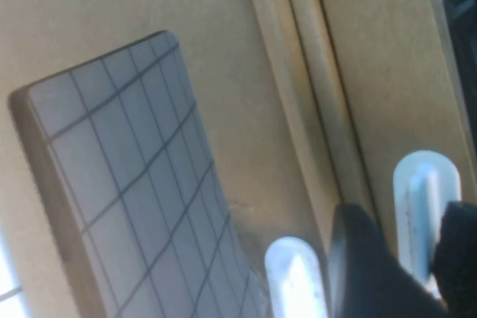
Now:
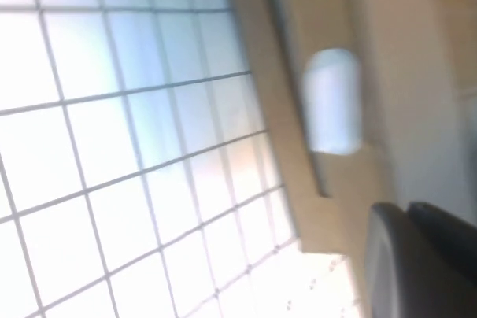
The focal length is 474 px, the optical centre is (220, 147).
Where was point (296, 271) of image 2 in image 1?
out of view
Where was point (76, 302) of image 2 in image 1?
out of view
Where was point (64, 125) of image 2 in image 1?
out of view
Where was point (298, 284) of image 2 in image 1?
out of view
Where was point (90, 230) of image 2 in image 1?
out of view
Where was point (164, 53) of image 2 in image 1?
out of view
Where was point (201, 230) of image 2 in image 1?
out of view
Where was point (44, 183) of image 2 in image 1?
out of view
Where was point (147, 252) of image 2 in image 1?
out of view
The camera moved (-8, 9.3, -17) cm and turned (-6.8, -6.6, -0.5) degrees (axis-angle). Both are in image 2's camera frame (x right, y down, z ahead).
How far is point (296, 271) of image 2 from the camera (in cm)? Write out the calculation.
In image 1: out of view, so can't triangulate
Estimated depth ≈ 42.2 cm
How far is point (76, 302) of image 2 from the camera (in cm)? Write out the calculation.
In image 1: out of view, so can't triangulate
Estimated depth ≈ 25.6 cm
